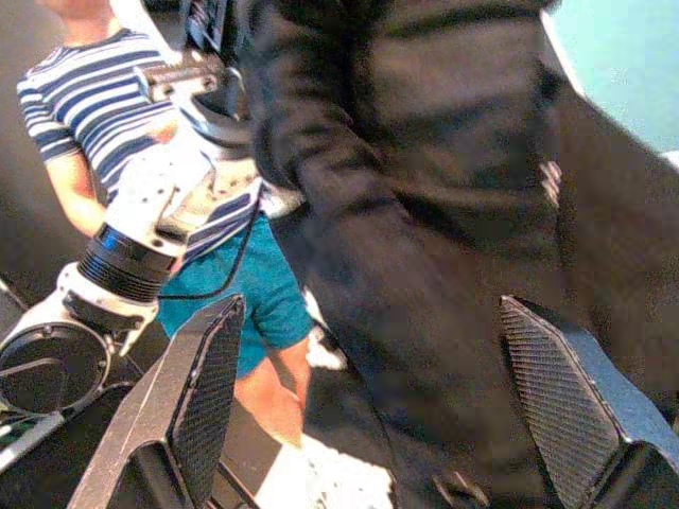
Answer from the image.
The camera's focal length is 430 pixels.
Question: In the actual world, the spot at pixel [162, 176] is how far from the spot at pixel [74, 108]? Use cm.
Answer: 85.8

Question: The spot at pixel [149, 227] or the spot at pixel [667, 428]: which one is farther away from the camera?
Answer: spot at pixel [149, 227]

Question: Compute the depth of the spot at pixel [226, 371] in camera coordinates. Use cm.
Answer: 9.5

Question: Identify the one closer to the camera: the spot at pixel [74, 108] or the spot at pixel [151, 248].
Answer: spot at pixel [151, 248]

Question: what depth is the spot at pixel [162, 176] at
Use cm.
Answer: 26.6

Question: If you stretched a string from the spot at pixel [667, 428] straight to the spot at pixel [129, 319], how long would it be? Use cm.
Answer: 29.3

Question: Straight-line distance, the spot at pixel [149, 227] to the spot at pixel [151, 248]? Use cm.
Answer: 1.4

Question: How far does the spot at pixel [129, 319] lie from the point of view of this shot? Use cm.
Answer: 28.7

